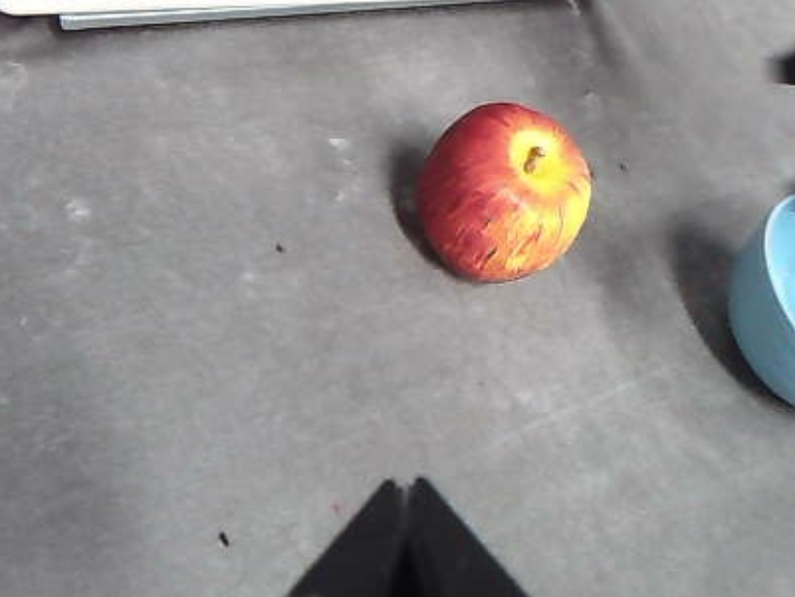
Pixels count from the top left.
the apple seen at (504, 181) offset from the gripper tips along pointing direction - 10.1 inches
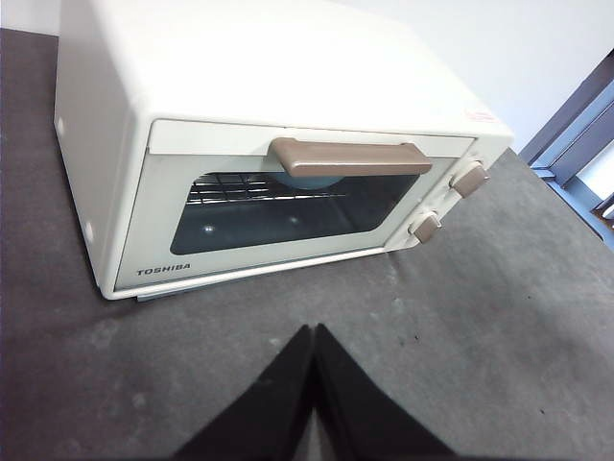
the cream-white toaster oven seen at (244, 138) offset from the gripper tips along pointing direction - 6.3 inches
